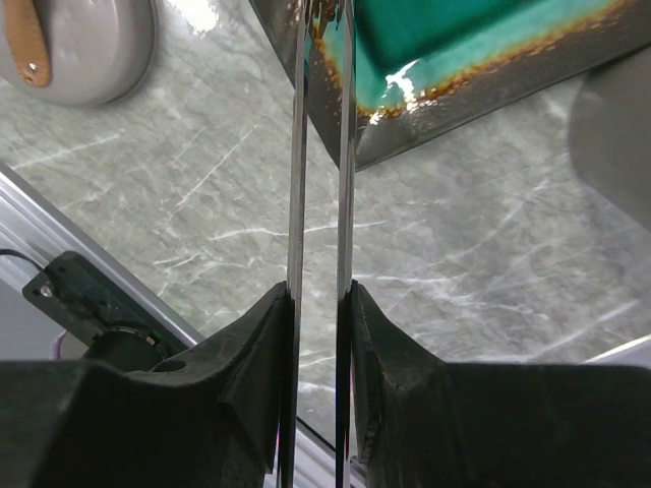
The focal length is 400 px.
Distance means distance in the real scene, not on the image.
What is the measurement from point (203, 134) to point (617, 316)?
1.113ft

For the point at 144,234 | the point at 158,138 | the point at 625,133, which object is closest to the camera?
the point at 625,133

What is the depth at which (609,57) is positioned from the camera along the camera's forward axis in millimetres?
202

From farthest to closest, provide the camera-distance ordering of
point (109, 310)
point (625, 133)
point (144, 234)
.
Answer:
point (109, 310), point (144, 234), point (625, 133)

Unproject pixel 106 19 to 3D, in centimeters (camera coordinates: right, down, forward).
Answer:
(-12.3, -12.1, 21.5)

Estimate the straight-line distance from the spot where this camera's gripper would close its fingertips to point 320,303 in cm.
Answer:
18.1

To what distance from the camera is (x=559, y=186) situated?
0.264m

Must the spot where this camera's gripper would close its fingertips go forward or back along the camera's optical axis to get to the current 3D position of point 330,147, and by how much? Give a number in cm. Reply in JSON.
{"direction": "forward", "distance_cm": 9.1}

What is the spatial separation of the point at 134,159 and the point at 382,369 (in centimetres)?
26.8

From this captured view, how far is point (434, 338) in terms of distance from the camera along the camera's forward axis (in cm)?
33.6

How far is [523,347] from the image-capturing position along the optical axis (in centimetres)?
33.4

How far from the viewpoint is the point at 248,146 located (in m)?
0.268

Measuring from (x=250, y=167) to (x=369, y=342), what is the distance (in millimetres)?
210

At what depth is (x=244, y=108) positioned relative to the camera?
0.255m

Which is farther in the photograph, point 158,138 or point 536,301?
point 536,301

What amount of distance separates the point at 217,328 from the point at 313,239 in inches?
5.04

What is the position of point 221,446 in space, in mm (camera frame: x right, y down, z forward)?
(-18, 33, 63)

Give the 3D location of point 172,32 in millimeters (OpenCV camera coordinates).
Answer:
(-96, -125, 236)

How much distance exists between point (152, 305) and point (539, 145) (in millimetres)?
322

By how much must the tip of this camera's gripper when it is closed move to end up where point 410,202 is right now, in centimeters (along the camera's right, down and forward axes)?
(5.9, -4.6, 12.9)

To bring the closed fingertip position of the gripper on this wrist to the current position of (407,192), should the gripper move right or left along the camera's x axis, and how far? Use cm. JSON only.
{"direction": "right", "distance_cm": 5.6}

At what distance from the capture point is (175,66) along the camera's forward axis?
246 millimetres

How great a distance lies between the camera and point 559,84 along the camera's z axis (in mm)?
235

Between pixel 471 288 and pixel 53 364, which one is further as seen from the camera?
pixel 471 288

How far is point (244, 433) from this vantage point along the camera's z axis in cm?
7.5

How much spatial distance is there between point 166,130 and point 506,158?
0.737 feet
